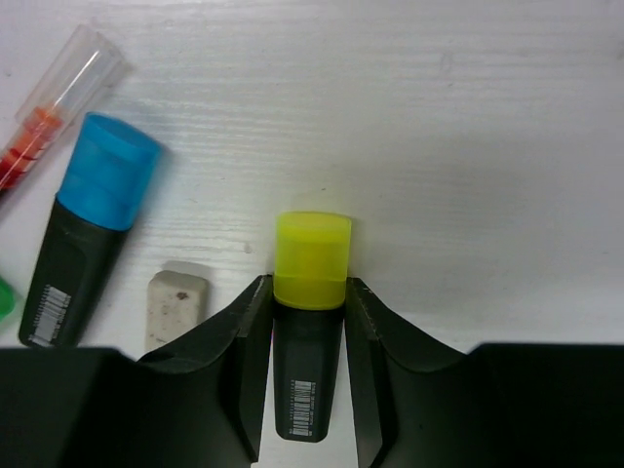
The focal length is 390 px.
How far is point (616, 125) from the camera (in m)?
0.124
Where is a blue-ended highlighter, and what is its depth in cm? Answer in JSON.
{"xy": [100, 195], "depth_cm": 12.8}
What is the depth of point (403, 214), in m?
0.140
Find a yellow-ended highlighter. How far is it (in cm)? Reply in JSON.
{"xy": [313, 239], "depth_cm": 13.0}
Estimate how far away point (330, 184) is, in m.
0.137
